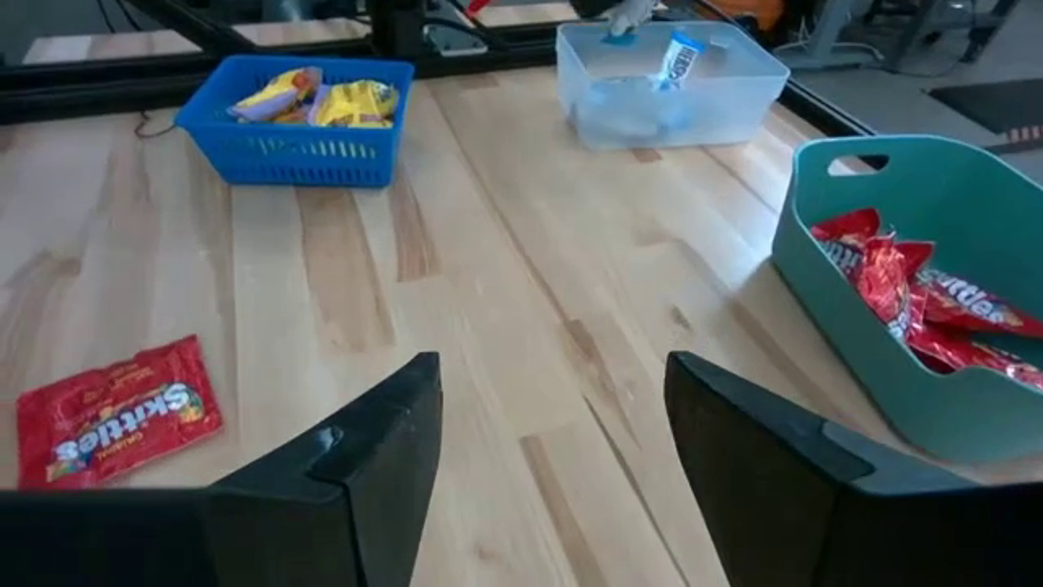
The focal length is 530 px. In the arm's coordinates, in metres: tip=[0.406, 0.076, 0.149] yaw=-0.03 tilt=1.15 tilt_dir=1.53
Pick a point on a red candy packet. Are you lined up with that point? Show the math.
Red candy packet: at (965, 308)
Spot straight below the gripper: below the picture
Gap right in the picture ≈ 0.261 m
Gap up in the picture ≈ 0.154 m
Picture right, in the arm's axes = (cos(yaw), sin(yaw)) = (cos(-0.03), sin(-0.03)) = (1.000, -0.030)
Picture up, in the arm's axes = (-sin(yaw), cos(yaw)) = (0.030, 1.000)
Move = gap right × picture right + gap up × picture up = 0.261 × (1.000, -0.030) + 0.154 × (0.030, 1.000) = (0.266, 0.146) m
Target = tip + move = (0.406, 0.076) + (0.266, 0.146) = (0.672, 0.222) m
Length of the move = √(0.266² + 0.146²) = 0.303 m
Lined up (within 0.02 m)? 0.303 ≥ 0.02, so no
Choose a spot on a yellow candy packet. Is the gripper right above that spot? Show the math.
Yellow candy packet: at (287, 90)
Spot straight below the gripper: below the picture
Gap right in the picture ≈ -0.180 m
Gap up in the picture ≈ 0.314 m
Picture right, in the arm's axes = (cos(yaw), sin(yaw)) = (cos(-0.03), sin(-0.03)) = (1.000, -0.030)
Picture up, in the arm's axes = (-sin(yaw), cos(yaw)) = (0.030, 1.000)
Move = gap right × picture right + gap up × picture up = -0.180 × (1.000, -0.030) + 0.314 × (0.030, 1.000) = (-0.171, 0.319) m
Target = tip + move = (0.406, 0.076) + (-0.171, 0.319) = (0.235, 0.395) m
Length of the move = √((-0.171)² + 0.319²) = 0.362 m
Lined up (within 0.02 m)? 0.362 ≥ 0.02, so no
